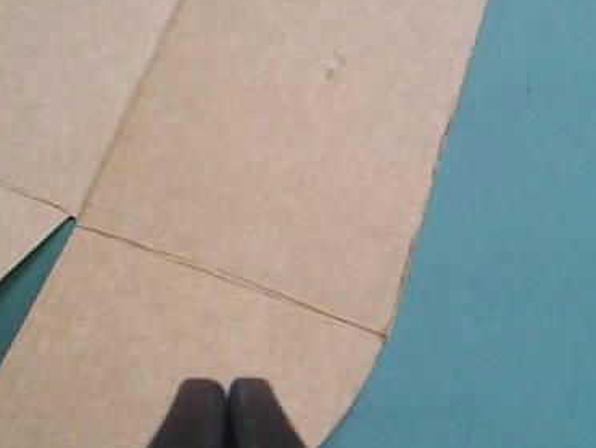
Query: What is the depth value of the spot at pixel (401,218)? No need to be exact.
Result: About 10 inches from the camera.
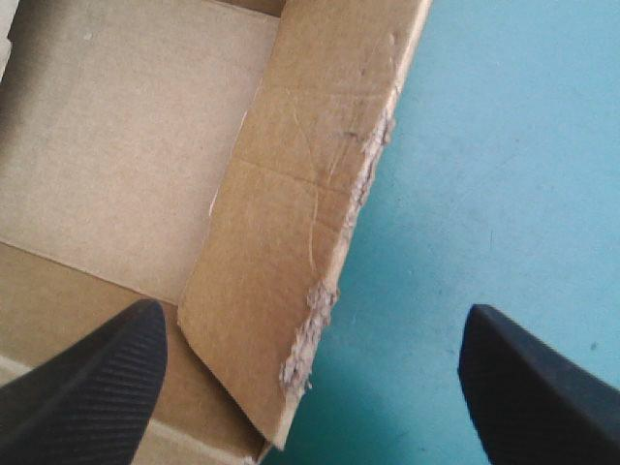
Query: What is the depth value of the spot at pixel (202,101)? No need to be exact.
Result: About 11 inches from the camera.
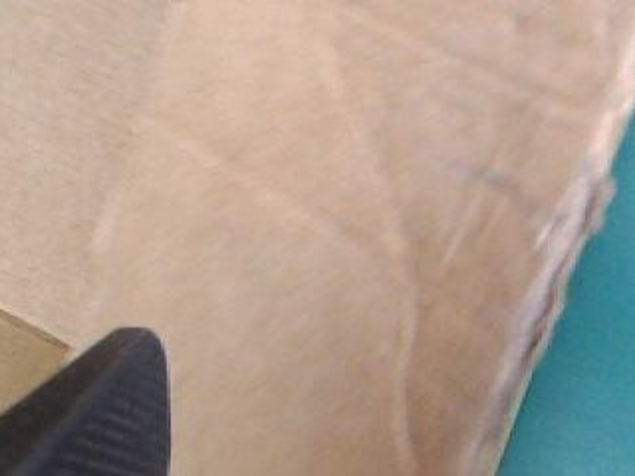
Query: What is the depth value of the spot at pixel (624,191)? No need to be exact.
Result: About 10 inches from the camera.
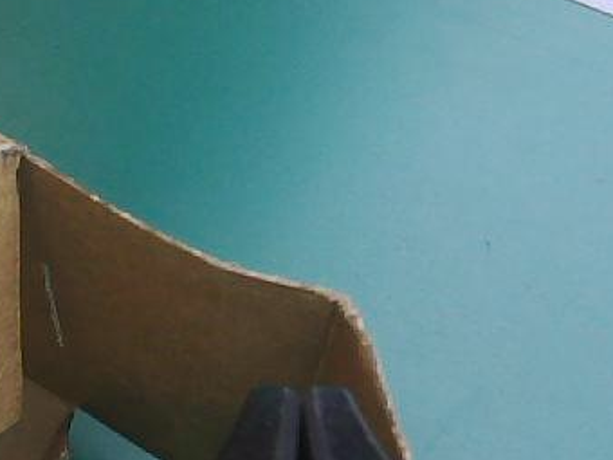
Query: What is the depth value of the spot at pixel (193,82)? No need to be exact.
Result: About 22 inches from the camera.
